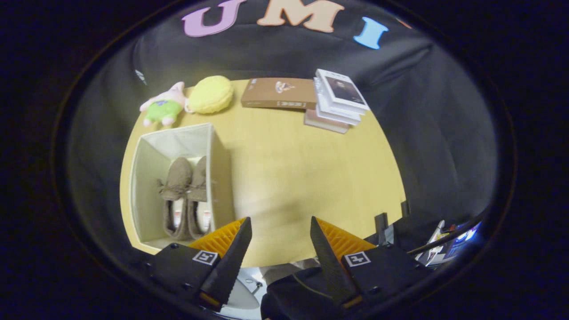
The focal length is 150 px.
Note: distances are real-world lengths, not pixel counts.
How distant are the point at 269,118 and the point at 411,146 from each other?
3.283 ft

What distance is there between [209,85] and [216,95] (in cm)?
6.6

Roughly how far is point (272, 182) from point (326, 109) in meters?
0.328

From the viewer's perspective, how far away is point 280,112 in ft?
1.650

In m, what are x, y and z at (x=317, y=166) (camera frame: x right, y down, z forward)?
(0.088, 0.004, 0.437)

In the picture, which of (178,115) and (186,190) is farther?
(178,115)

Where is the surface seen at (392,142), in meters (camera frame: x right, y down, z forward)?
(0.838, -0.212, 0.951)

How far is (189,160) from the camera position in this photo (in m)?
0.352

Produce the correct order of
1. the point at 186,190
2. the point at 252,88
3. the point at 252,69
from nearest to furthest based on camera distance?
the point at 186,190
the point at 252,88
the point at 252,69

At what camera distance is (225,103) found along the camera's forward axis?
0.417 m

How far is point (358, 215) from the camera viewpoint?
15.65 inches

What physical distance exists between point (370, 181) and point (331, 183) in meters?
0.164

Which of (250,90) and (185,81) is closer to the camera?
(250,90)

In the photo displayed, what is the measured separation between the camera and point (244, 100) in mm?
438

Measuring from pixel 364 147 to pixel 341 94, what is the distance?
0.826ft

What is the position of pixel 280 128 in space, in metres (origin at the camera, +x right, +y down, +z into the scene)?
(-0.026, -0.144, 0.471)

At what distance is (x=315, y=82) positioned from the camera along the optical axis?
518 millimetres

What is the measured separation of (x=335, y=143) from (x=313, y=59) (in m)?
0.590

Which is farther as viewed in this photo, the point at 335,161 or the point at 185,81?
the point at 185,81

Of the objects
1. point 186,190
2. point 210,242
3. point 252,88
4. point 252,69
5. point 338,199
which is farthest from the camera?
point 252,69

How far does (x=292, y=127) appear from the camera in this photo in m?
0.483

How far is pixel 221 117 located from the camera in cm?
44.5

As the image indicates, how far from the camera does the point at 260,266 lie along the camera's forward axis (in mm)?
292
